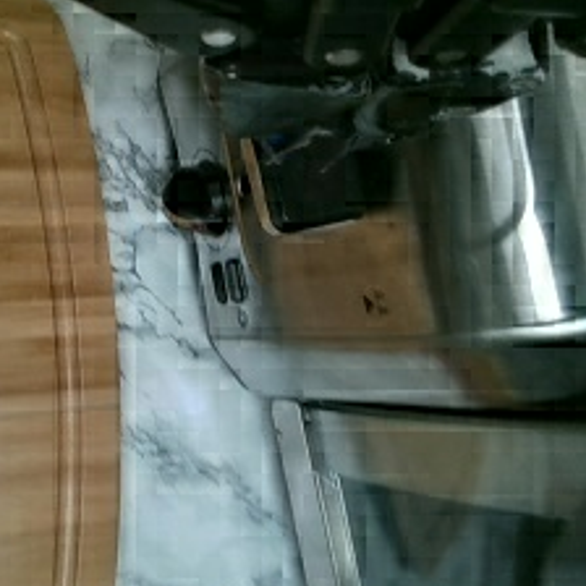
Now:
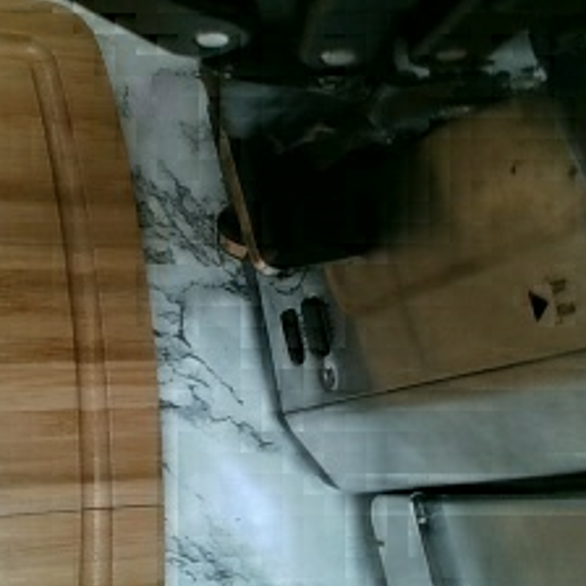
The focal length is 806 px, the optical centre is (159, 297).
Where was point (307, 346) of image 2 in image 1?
[228, 293]
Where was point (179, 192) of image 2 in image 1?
[132, 149]
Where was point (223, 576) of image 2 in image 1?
[164, 453]
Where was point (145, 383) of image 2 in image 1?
[105, 314]
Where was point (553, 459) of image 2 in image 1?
[381, 393]
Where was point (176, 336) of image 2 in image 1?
[130, 271]
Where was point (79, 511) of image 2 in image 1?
[57, 412]
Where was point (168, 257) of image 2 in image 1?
[123, 206]
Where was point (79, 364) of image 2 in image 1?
[55, 301]
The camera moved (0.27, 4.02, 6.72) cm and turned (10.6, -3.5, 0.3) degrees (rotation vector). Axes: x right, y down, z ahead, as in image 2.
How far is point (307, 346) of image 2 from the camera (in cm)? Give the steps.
In image 1: (228, 293)
Lens distortion: small
With the camera's turn undone = (228, 293) rotated by (-10.6, 3.5, -0.3) degrees = (280, 444)
Disparity in y = 444 - 346 = 98 px
Pixels from centre = 444 - 297 = 147 px
Depth = (focal length * move down - pixels from centre * move ahead) / disparity = (806 * 4.02 - 147 * 6.72) / 98 = (3240.12 - 987.84) / 98 = 2252.28 / 98 = 23.0 cm
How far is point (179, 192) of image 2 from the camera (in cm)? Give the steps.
In image 1: (132, 149)
Lens distortion: small
With the camera's turn undone = (132, 149) rotated by (-10.6, 3.5, -0.3) degrees = (181, 300)
Disparity in y = 300 - 192 = 108 px
Pixels from centre = 300 - 297 = 3 px
Depth = (focal length * move down - pixels from centre * move ahead) / disparity = (806 * 4.02 - 3 * 6.72) / 108 = (3240.12 - 20.16) / 108 = 3219.96 / 108 = 29.8 cm
